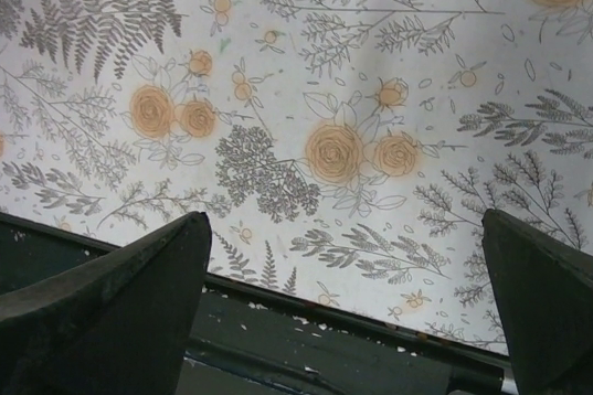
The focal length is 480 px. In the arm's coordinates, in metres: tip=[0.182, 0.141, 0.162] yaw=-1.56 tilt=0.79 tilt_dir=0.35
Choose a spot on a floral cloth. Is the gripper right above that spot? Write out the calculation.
Floral cloth: at (520, 52)
Spot straight below the gripper: (428, 156)
Gap right in the picture ~ 0.052 m
Gap up in the picture ~ 0.062 m
Picture right, in the arm's axes = (cos(yaw), sin(yaw)) = (cos(-1.56), sin(-1.56)) = (0.011, -1.000)
Picture up, in the arm's axes = (-sin(yaw), cos(yaw)) = (1.000, 0.011)
Move = gap right * picture right + gap up * picture up = 0.052 * (0.011, -1.000) + 0.062 * (1.000, 0.011) = (0.063, -0.051) m
Goal = tip + move = (0.182, 0.141) + (0.063, -0.051) = (0.245, 0.090) m
Distance to move = sqrt(0.063**2 + (-0.051)**2) = 0.081 m
Lined up (within 0.02 m)? 0.081 >= 0.02, so no
